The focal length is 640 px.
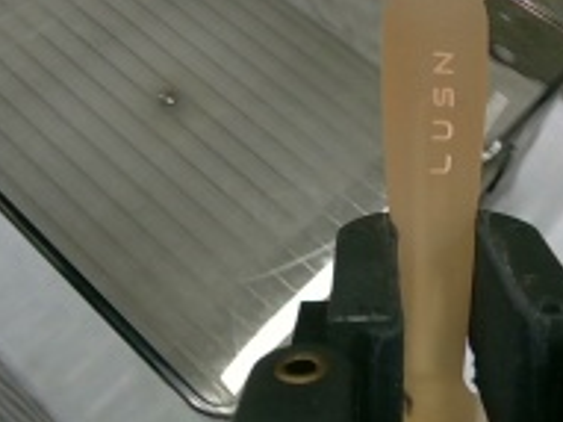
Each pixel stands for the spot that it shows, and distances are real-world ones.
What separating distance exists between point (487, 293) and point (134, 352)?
0.17m

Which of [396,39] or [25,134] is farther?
[25,134]

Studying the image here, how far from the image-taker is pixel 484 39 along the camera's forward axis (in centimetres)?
8.3

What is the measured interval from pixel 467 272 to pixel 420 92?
0.98 inches

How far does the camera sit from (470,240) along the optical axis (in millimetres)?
84

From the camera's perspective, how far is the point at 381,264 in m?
0.08

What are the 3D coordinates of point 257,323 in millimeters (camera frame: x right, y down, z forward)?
(-7, 39, 227)

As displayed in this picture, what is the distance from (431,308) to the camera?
0.273 feet

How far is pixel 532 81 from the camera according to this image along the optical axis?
8.12 inches

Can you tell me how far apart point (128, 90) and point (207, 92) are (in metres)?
0.03

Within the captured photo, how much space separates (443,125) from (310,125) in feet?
0.61

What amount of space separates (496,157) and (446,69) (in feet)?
0.35

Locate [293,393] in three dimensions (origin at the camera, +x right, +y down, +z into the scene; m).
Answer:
(0.001, 0.019, 0.065)

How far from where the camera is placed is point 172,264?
0.24 m

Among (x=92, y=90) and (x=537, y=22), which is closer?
(x=537, y=22)

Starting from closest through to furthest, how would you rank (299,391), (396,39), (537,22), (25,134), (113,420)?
(299,391) < (396,39) < (537,22) < (113,420) < (25,134)

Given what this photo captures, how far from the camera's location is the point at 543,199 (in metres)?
0.24

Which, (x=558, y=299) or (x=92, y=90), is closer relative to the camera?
(x=558, y=299)

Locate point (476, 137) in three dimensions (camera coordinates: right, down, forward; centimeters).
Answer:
(2.6, -1.0, 8.2)

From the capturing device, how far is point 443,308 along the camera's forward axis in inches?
3.28

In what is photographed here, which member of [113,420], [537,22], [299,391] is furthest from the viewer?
[113,420]

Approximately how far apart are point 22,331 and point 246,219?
0.282ft

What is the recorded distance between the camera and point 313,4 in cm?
28.3
